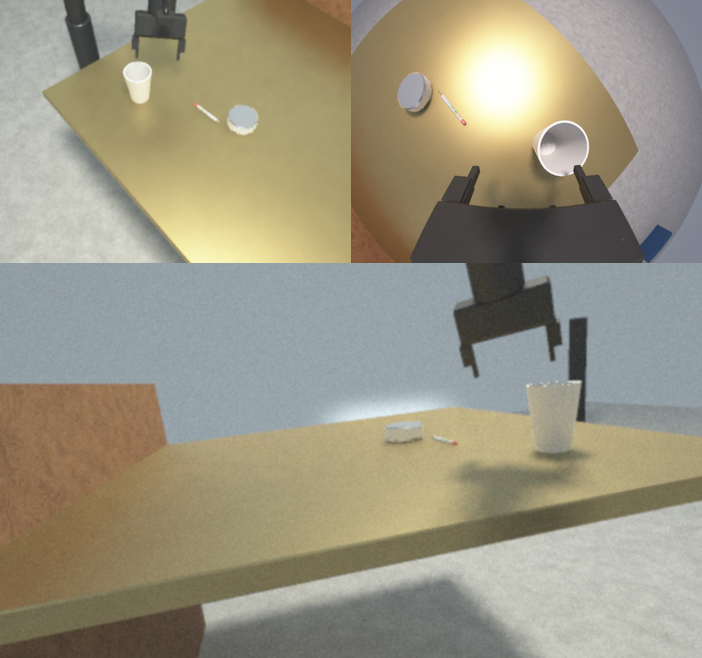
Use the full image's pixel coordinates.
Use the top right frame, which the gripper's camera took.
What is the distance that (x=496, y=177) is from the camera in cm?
27.8

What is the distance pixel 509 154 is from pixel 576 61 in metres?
0.268

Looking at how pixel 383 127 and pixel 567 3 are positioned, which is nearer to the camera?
pixel 383 127

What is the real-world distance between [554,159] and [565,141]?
3.9cm

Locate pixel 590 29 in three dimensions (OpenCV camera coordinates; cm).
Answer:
(61.6, -98.1, 103.6)

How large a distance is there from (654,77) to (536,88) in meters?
1.847

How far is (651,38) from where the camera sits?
1.199 metres

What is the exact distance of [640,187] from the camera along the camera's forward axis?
43.28 inches

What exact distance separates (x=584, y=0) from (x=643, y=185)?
2.190 meters

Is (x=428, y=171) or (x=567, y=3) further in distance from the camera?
(x=567, y=3)

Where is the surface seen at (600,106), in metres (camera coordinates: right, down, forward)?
(0.180, -0.062, 0.311)

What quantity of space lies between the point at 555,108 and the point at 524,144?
0.330 feet

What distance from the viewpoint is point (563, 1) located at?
39.69 inches

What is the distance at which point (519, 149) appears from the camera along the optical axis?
0.285 m

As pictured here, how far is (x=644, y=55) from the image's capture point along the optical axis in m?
1.142

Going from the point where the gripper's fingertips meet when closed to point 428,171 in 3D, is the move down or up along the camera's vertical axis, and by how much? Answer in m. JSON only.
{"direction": "down", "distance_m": 0.048}

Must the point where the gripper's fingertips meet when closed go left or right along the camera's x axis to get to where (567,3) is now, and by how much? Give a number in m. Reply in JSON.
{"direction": "right", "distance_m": 0.425}

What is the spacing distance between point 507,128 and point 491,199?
15.7 centimetres

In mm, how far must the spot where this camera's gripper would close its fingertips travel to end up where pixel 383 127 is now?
385

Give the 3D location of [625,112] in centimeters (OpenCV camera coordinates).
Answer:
(89.0, -17.0, 106.3)

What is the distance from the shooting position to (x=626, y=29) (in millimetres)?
1114

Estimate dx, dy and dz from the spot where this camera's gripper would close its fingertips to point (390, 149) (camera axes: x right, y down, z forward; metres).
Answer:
(-0.345, 0.006, 0.091)

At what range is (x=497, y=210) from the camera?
77mm

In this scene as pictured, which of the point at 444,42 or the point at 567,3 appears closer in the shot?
the point at 444,42

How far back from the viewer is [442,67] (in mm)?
264
